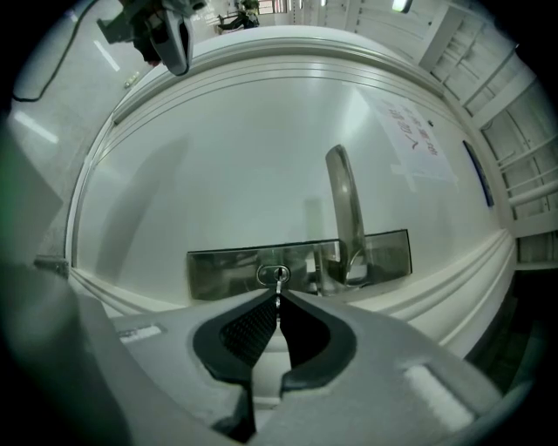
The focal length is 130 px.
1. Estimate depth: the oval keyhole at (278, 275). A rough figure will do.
The depth is 149 millimeters.
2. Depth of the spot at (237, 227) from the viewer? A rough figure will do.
About 172 millimeters from the camera.
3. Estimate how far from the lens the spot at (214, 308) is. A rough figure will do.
66 millimeters from the camera.
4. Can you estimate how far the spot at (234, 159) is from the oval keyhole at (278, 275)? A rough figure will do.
It's about 186 millimeters.
